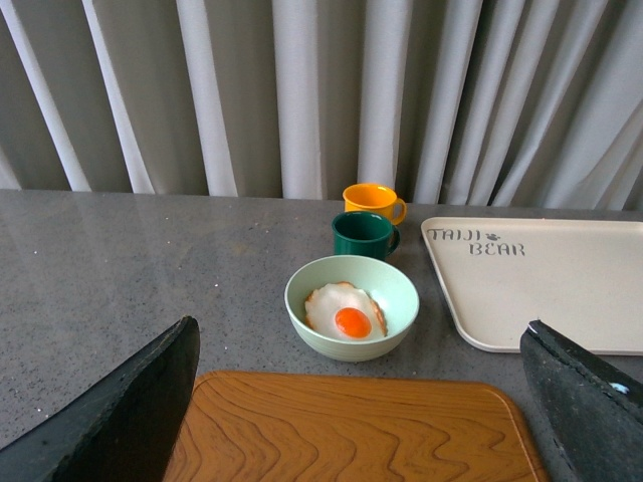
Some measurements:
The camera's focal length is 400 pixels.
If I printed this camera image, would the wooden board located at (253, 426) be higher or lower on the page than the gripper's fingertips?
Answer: In the camera image, the wooden board located at (253, 426) appears lower than the gripper's fingertips.
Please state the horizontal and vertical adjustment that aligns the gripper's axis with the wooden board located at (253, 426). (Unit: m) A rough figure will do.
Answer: Move the gripper 0.06m to the left and 0.22m down.
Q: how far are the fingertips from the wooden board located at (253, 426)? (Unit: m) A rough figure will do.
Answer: roughly 0.26m
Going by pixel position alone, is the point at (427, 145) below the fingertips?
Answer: No.
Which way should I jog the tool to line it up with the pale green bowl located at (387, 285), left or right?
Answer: The pale green bowl located at (387, 285)? right.
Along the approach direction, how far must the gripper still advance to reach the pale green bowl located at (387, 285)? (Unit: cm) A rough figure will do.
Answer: 28cm from the fingertips.
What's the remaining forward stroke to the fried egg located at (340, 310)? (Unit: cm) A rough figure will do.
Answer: 25cm more.
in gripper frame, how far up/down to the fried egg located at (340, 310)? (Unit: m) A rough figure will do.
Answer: In the gripper's frame, the vertical correction needed to align with the fried egg located at (340, 310) is 0.19m down.
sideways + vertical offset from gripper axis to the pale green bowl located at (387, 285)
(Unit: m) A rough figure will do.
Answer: You'd move 0.06m to the right and 0.19m down.
